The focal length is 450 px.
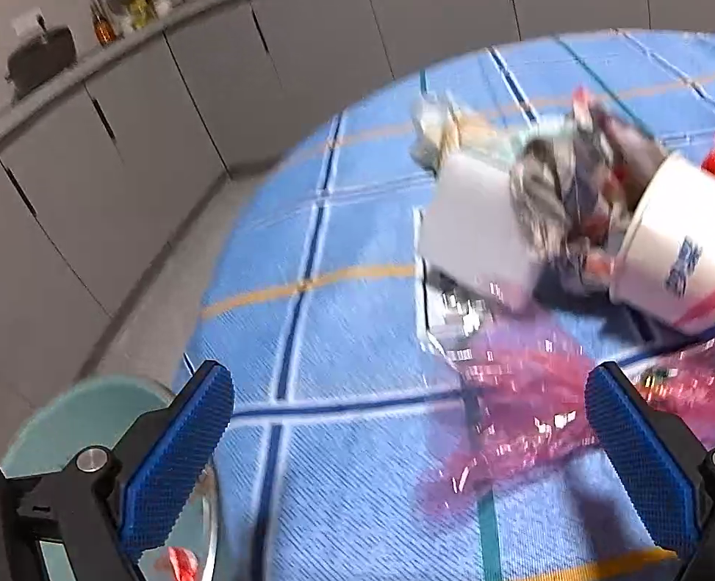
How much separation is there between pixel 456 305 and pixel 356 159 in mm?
165

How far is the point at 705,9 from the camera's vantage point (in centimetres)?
85.1

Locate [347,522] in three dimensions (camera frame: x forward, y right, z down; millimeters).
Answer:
(140, -5, 79)

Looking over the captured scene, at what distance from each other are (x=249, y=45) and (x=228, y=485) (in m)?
1.560

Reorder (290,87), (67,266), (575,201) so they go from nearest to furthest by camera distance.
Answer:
(575,201) → (67,266) → (290,87)

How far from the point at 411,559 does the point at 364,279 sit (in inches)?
5.50

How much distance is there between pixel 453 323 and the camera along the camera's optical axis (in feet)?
0.643

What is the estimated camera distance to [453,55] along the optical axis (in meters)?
1.247

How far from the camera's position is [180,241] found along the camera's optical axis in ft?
5.233

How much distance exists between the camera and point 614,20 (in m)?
0.999

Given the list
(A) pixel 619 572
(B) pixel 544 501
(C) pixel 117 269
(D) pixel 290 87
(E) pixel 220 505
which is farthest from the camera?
(D) pixel 290 87

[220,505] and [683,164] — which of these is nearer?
[683,164]

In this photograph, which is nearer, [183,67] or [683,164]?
[683,164]

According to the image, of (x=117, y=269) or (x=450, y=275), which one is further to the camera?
(x=117, y=269)

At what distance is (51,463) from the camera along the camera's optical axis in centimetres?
27.5

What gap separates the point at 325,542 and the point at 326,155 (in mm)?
278

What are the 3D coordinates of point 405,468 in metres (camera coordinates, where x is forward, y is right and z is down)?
(0.151, 0.015, 0.063)

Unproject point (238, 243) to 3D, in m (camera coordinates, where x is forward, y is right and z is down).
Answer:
(0.302, -0.082, -0.031)

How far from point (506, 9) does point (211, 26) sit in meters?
1.008

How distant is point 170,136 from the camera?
150.7cm

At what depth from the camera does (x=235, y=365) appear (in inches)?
8.46

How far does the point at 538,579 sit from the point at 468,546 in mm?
25

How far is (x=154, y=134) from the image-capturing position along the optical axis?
1.438 metres
